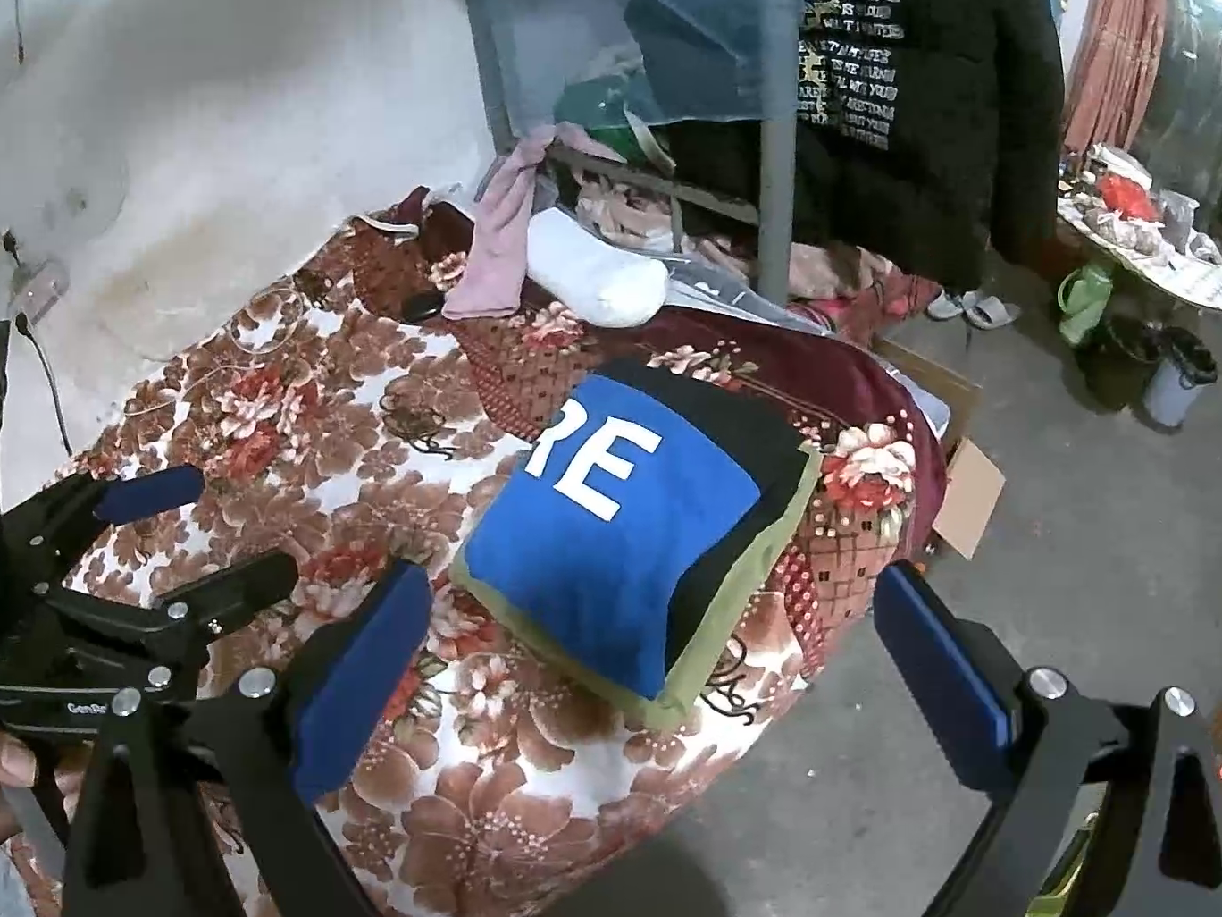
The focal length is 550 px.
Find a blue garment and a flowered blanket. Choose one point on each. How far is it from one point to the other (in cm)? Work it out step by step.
Blue garment: at (623, 492), depth ≈ 53.0 cm
Flowered blanket: at (350, 440), depth ≈ 81.2 cm
Difference across the image ≈ 48.0 cm
Depth difference = 81.2 − 53.0 = 28.2 cm
Distance = √(difference across the image² + depth difference²) = √(48.0² + 28.2²) = 55.7 cm
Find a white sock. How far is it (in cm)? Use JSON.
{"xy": [613, 287], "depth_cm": 86.9}
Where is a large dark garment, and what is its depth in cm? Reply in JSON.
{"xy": [931, 65], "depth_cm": 48.4}
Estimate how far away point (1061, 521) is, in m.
1.185
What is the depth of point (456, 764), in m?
0.452
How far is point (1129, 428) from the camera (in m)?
1.361
